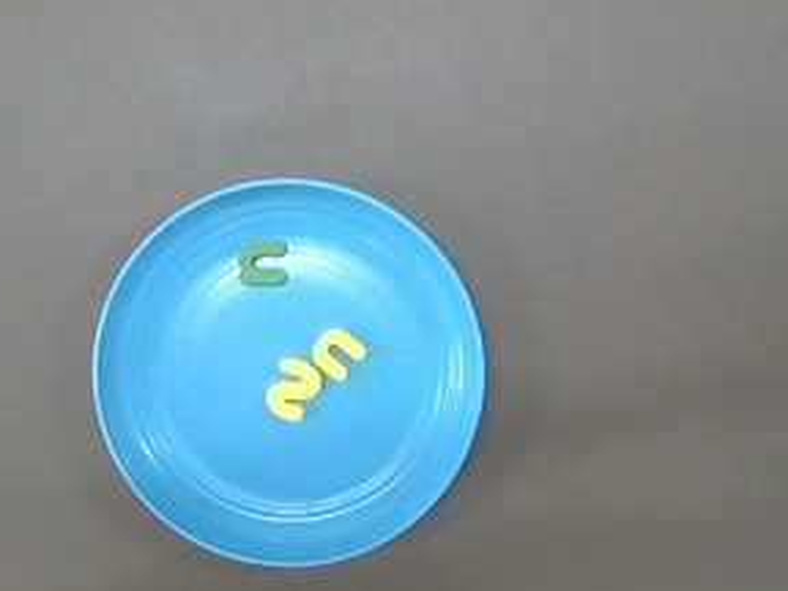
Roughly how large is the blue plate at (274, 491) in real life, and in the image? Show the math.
Actual size ≈ 19.6 cm
Opposite edges: (94, 373), (482, 373)
Size in pixels = 482 - 94 = 388 px
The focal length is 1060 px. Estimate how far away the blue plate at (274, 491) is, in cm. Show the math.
Depth = focal length × actual size / size in pixels = 1060 × 19.6 / 388 = 53.5 cm
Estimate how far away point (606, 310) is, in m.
0.56
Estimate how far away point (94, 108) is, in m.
0.55
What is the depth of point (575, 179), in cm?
55.5
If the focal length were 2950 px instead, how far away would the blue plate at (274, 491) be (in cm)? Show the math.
Depth = focal length × actual size / size in pixels = 2950 × 19.6 / 388 = 149.0 cm
